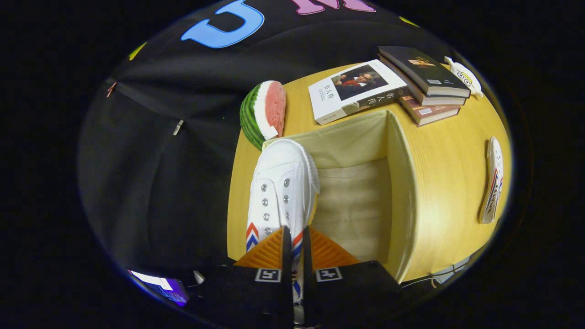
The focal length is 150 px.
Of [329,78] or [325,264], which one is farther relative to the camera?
[329,78]

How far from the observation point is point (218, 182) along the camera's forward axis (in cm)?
87.3

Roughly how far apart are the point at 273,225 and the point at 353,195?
0.731ft

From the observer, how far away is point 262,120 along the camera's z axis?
39.4cm

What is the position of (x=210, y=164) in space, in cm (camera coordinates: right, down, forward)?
(-56.1, -4.6, 85.6)

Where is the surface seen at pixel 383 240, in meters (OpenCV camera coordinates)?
(0.180, 0.166, 0.239)

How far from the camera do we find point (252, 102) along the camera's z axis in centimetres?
39.9

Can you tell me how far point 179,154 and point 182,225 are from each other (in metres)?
0.47

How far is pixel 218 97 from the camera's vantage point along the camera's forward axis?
2.193ft

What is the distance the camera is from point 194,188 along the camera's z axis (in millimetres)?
735

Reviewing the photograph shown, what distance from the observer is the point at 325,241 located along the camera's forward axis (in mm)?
105

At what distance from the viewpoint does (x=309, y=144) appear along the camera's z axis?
0.733 ft

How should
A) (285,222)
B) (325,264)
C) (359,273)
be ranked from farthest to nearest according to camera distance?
1. (285,222)
2. (325,264)
3. (359,273)

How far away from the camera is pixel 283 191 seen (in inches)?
5.67

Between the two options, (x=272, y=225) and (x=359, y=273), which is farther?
(x=272, y=225)

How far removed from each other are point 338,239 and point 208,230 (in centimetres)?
79.8

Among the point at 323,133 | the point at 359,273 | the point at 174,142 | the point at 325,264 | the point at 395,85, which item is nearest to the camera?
the point at 359,273

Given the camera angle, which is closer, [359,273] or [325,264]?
[359,273]

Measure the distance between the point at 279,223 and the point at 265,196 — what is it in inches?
1.39

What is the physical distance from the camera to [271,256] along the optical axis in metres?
0.09

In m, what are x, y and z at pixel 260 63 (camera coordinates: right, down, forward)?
(-0.167, -0.569, 0.506)

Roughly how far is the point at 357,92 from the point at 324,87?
0.13m

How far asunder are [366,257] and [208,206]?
87.0 centimetres
